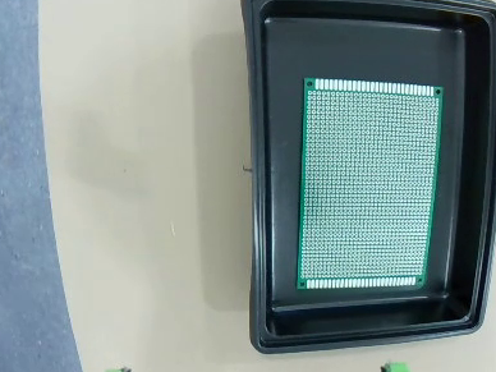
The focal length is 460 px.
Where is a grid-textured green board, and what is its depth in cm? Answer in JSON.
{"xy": [372, 133], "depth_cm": 24.3}
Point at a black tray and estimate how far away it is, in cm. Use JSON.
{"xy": [324, 30], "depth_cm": 22.3}
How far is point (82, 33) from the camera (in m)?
0.216
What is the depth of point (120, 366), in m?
0.279
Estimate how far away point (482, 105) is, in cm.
22.4
